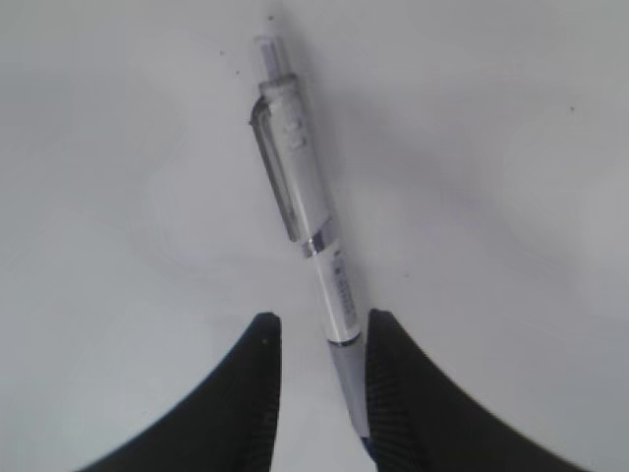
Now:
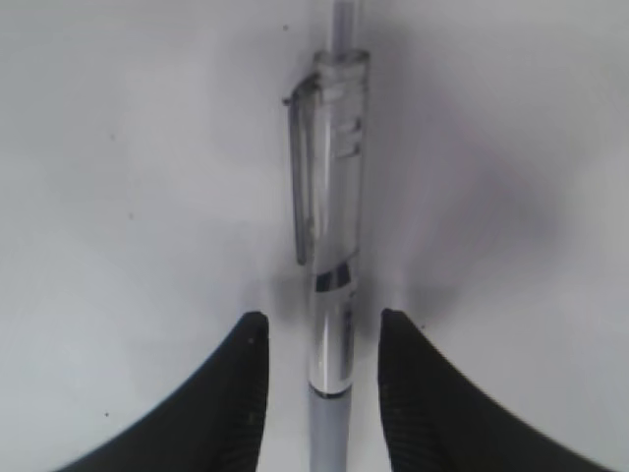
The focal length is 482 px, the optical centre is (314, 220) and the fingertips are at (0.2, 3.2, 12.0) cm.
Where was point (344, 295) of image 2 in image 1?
[329, 255]
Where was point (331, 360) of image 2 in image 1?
[335, 313]
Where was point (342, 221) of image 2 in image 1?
[310, 196]
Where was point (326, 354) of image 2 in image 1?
[330, 308]
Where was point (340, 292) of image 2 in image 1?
[325, 254]
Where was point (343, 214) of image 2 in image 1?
[309, 191]
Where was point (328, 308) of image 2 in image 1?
[319, 269]
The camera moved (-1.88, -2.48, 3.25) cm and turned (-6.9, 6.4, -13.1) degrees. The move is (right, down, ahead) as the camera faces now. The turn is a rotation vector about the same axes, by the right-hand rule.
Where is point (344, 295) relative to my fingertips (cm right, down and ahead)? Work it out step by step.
Match in image 1: (329, 255)
Lens distortion: small
Corrected for the turn = (329, 255) rotated by (6.9, -6.4, 13.1) degrees = (274, 194)
Disparity in y = 194 - 295 = -101 px
Pixels from centre = 194 - 220 = -26 px
Depth = (focal length · move down - pixels from centre · move ahead) / disparity = (482 · (-2.48) - (-26) · 3.25) / (-101) = (-1195.36 - (-84.5)) / (-101) = -1110.86 / (-101) = 11.0 cm
Right of the camera = (x - centre x) · depth / focal length = (344 - 314) · 11.0 / 482 = 0.7 cm
Down from the camera = (y - centre y) · depth / focal length = (295 - 220) · 11.0 / 482 = 1.7 cm
Offset = (right, down, depth) - fingertips = (0.7, 1.7, 11.0) - (0.2, 3.2, 12.0) = (0.5, -1.5, -1.0) cm
Would the fingertips close on that exact spot? maybe
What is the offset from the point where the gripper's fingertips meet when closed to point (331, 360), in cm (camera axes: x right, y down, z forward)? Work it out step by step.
Match in image 1: (335, 313)
Lens distortion: small
Corrected for the turn = (335, 313) rotated by (6.9, -6.4, 13.1) degrees = (267, 251)
Disparity in y = 251 - 360 = -109 px
Pixels from centre = 251 - 220 = 31 px
Depth = (focal length · move down - pixels from centre · move ahead) / disparity = (482 · (-2.48) - 31 · 3.25) / (-109) = (-1195.36 - 100.75) / (-109) = -1296.11 / (-109) = 11.9 cm
Right of the camera = (x - centre x) · depth / focal length = (331 - 314) · 11.9 / 482 = 0.4 cm
Down from the camera = (y - centre y) · depth / focal length = (360 - 220) · 11.9 / 482 = 3.5 cm
Offset = (right, down, depth) - fingertips = (0.4, 3.5, 11.9) - (0.2, 3.2, 12.0) = (0.2, 0.3, -0.1) cm
Would the fingertips close on that exact spot? yes
